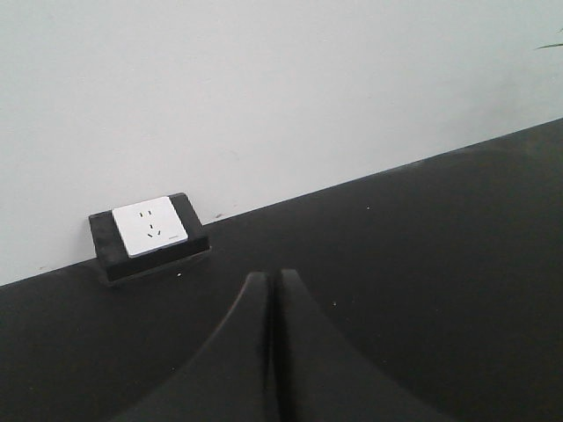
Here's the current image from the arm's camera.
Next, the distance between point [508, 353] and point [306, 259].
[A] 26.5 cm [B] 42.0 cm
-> [A] 26.5 cm
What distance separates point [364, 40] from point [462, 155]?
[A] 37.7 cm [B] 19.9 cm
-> [A] 37.7 cm
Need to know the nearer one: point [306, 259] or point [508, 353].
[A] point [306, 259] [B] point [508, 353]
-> [B] point [508, 353]
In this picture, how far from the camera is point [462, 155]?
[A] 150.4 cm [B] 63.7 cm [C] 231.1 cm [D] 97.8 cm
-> [D] 97.8 cm
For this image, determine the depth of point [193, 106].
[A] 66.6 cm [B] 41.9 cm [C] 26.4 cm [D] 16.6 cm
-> [A] 66.6 cm
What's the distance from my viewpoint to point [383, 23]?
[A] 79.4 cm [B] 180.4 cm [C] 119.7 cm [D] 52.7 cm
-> [A] 79.4 cm
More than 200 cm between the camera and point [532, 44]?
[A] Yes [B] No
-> [B] No
